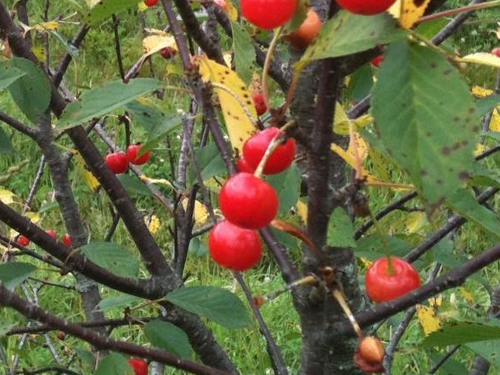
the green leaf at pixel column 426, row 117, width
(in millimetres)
Approximately 28 mm
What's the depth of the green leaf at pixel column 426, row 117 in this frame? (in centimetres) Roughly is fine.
Approximately 40 cm
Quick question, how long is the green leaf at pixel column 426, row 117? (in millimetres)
Approximately 46 mm
